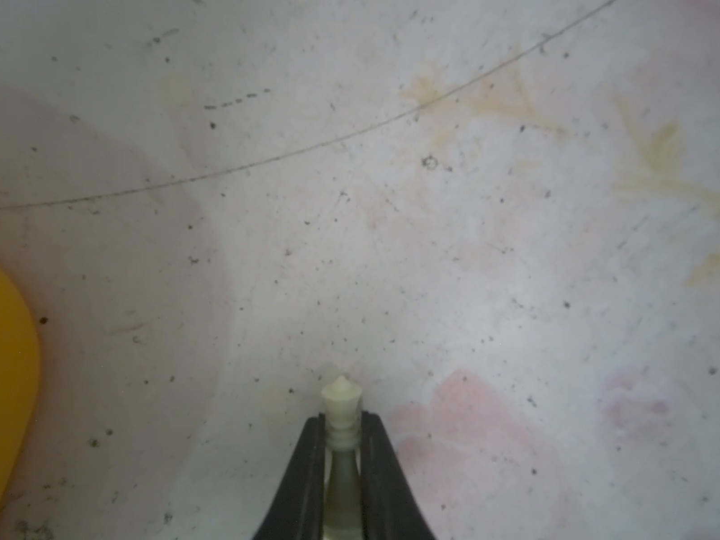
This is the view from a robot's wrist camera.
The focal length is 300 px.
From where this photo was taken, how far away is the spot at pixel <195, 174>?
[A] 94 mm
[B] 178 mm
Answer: [A] 94 mm
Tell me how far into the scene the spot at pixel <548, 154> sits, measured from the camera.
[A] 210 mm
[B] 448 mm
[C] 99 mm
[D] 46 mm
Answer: [C] 99 mm
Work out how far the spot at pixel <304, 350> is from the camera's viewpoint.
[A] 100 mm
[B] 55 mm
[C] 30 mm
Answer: [A] 100 mm
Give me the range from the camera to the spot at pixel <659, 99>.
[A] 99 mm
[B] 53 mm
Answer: [A] 99 mm
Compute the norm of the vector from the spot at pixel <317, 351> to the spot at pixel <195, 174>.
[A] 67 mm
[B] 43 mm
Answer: [A] 67 mm
